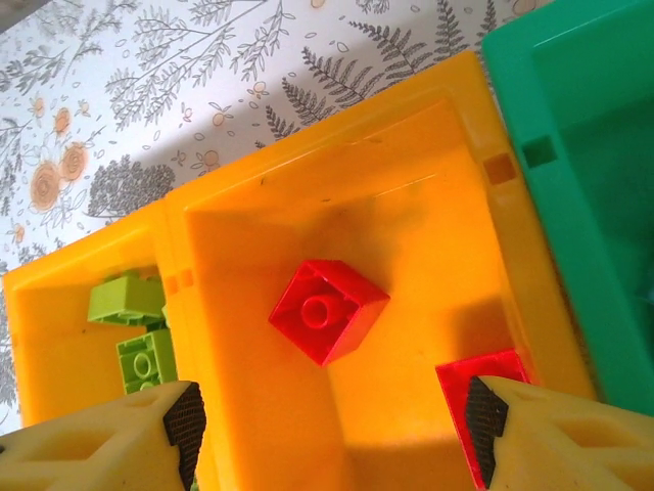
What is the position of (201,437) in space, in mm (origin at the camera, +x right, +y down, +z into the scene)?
(-30, 45, 94)

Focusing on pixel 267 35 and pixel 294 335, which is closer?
pixel 294 335

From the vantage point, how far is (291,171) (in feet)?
0.44

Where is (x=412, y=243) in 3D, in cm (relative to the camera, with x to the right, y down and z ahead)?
(3.9, -0.1, 18.9)

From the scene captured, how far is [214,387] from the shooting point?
0.462ft

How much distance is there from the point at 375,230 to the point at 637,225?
0.347ft

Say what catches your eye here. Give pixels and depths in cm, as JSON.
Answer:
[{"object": "square one-stud red brick", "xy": [327, 307], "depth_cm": 16.2}]

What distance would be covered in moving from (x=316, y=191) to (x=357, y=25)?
0.342 ft

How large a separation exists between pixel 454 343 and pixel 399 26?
0.512 feet

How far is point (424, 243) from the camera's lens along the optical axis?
18.7 centimetres

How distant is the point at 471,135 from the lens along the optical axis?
0.11m

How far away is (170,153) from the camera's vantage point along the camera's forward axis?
265 mm

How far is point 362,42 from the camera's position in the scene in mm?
206

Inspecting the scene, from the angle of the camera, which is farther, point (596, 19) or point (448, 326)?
point (448, 326)

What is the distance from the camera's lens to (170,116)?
266mm

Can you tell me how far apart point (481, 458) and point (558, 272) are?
4.7 centimetres

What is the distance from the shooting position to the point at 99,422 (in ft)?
0.23

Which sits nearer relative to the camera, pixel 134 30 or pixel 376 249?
pixel 376 249
